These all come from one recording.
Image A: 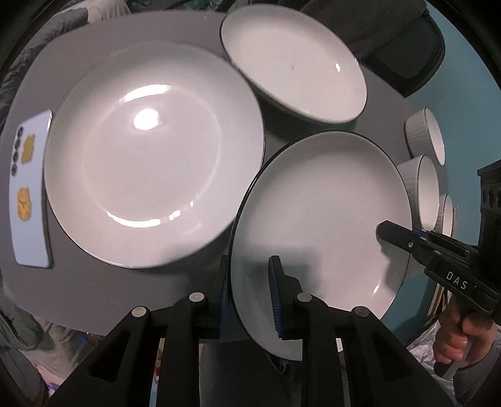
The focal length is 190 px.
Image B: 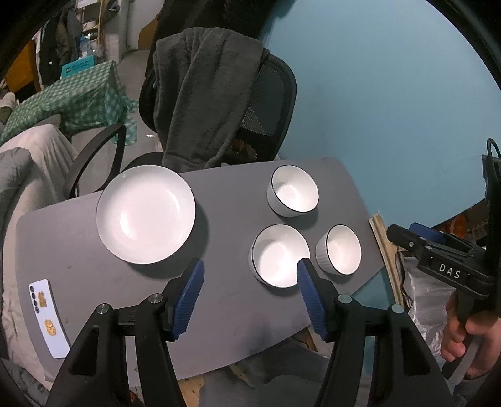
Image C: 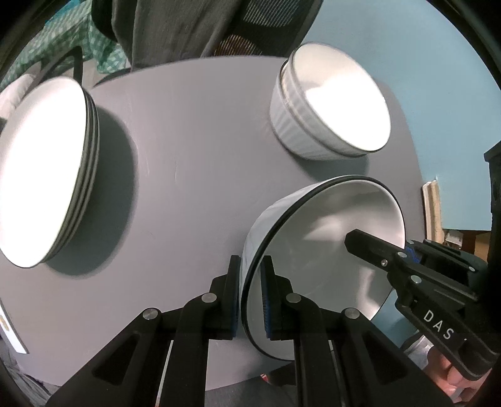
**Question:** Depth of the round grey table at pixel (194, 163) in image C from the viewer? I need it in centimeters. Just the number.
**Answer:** 15.5

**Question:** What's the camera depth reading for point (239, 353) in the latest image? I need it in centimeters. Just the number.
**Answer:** 16.4

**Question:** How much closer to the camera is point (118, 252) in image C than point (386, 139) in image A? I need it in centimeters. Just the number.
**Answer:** 7.0

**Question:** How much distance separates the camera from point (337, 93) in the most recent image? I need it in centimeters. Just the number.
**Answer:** 15.1

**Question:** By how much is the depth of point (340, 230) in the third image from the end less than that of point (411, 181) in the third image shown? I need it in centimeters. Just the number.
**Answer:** 11.5

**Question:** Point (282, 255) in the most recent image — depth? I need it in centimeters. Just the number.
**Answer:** 13.4

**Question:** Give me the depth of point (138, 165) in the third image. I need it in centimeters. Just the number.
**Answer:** 14.1

